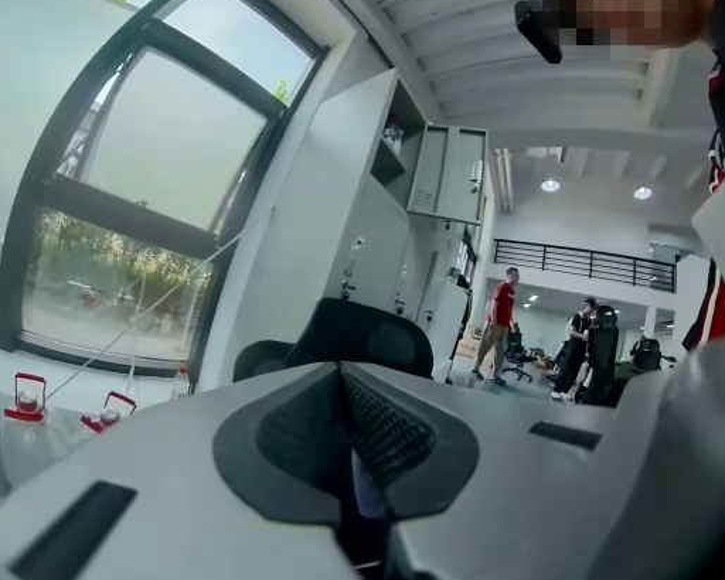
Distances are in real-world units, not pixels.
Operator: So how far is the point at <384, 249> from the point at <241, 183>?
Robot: I'd say 31.7in.
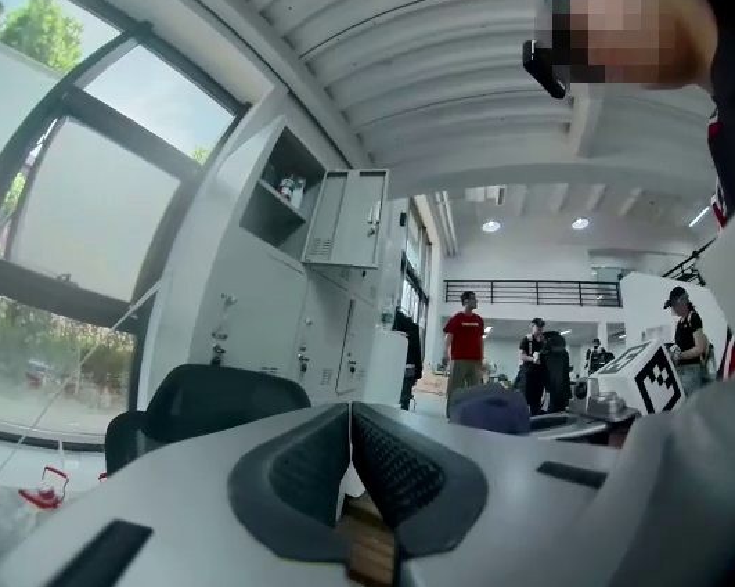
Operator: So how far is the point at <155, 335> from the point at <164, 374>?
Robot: I'd say 10.0in.
